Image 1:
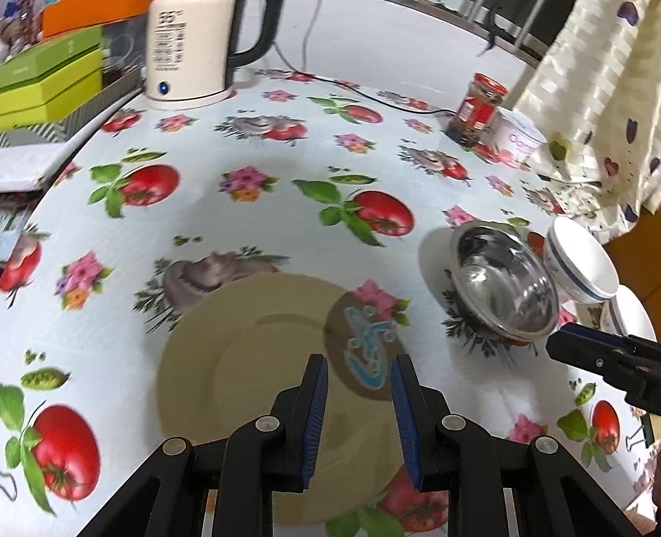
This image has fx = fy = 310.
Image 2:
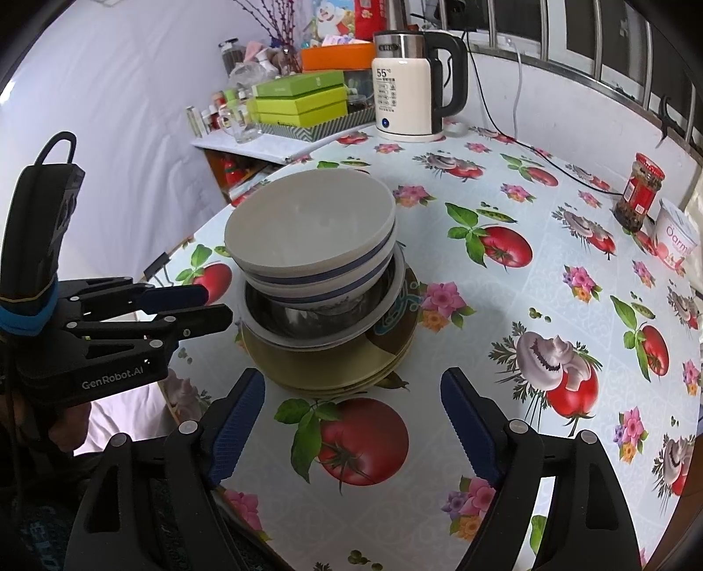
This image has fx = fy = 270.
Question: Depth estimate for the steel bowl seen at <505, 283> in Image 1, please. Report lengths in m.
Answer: 0.288 metres

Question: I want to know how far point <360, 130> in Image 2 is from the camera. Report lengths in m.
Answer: 0.518 metres

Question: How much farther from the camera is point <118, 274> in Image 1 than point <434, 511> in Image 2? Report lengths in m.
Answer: 0.069 metres

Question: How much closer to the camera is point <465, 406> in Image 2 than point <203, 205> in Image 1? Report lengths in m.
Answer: 0.179 metres

